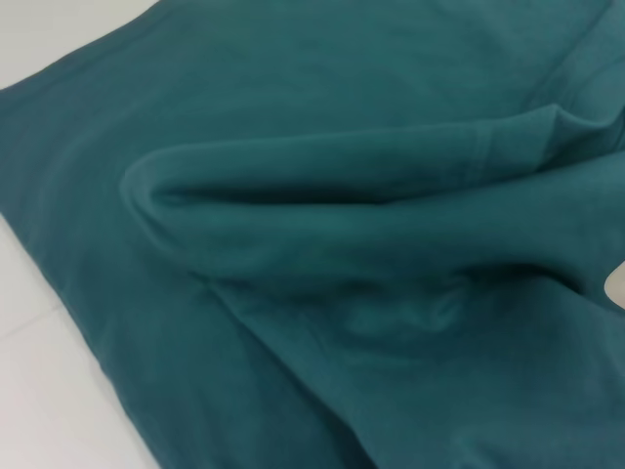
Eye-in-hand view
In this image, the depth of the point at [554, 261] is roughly 10 inches.
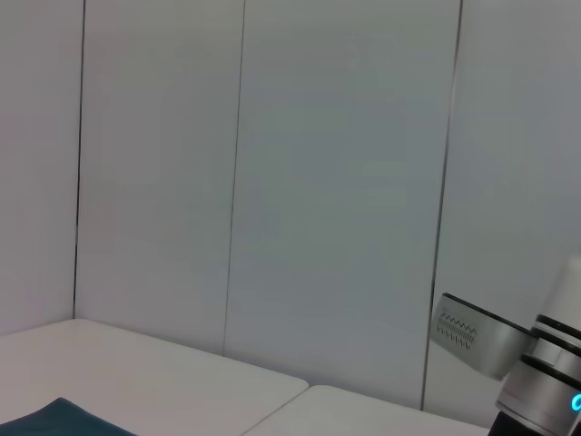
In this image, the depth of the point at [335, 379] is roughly 38 inches.
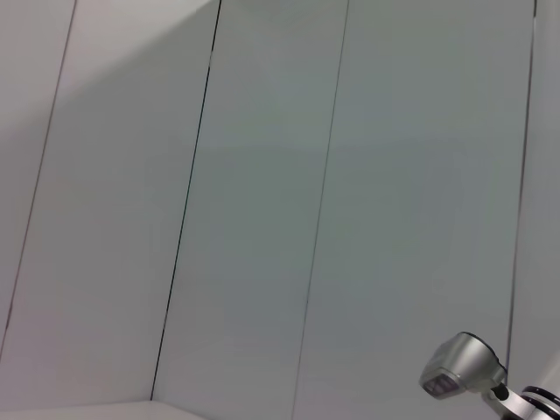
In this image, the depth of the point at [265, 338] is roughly 44 inches.
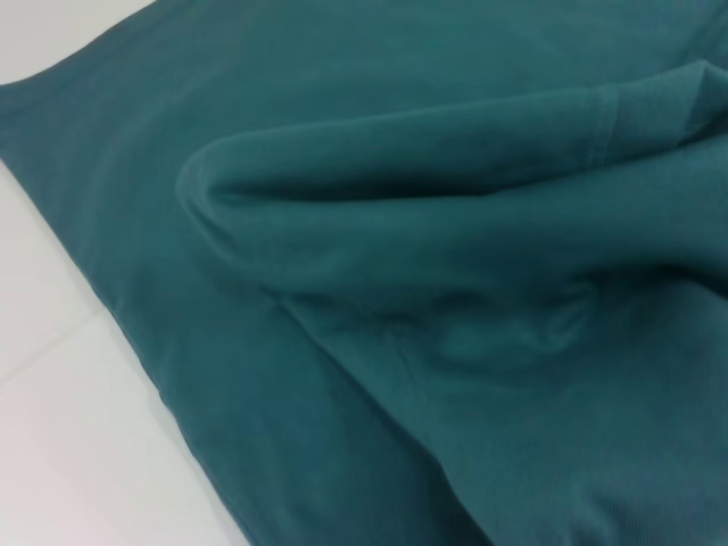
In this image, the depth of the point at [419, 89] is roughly 13 inches.
